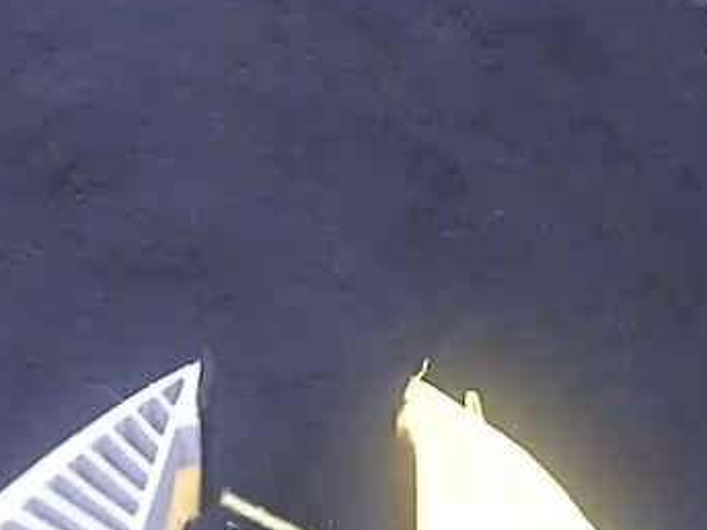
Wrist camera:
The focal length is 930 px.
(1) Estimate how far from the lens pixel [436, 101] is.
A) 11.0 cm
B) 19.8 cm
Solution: B)
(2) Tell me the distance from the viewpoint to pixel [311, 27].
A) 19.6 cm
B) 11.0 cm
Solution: A)
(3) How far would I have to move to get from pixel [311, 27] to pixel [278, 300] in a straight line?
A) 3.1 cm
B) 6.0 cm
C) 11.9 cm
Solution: B)
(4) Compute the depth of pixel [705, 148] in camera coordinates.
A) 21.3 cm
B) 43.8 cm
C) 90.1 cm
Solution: A)
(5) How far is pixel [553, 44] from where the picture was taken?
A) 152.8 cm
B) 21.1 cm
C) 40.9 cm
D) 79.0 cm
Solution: B)
